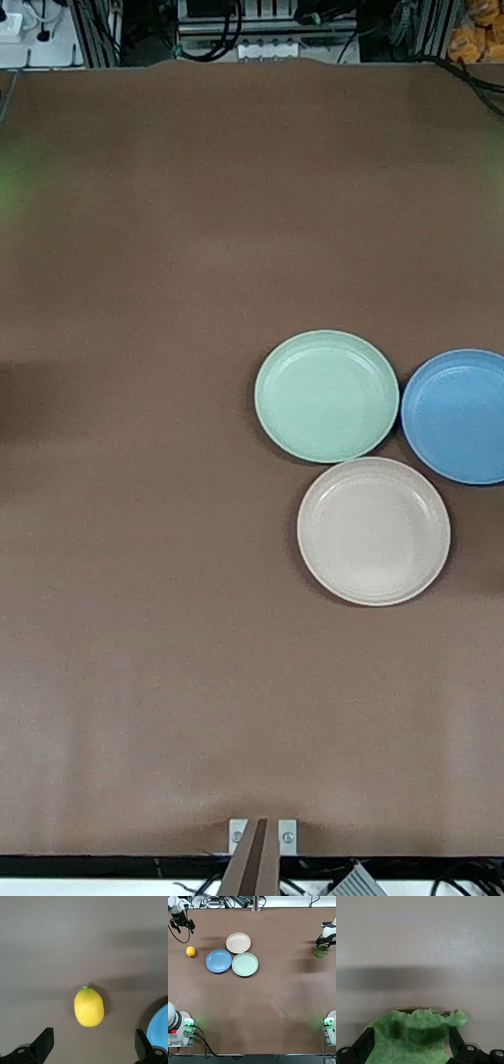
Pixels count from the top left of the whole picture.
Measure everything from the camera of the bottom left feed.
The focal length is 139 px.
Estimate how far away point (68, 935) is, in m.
0.278
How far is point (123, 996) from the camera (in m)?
0.322
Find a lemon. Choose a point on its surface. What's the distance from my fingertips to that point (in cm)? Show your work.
Where the fingertips would meet: at (94, 1035), depth ≈ 16.4 cm
Lemon: at (89, 1007), depth ≈ 26.8 cm
Forward = object depth - fingertip depth = 26.8 - 16.4 = 10.4 cm
Right of the fingertips ≈ -1.7 cm
Down from the fingertips ≈ -1.6 cm
Distance = √(forward² + right² + down²) = √(10.4² + (-1.7)² + (-1.6)²) = 10.7 cm
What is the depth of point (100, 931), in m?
0.275
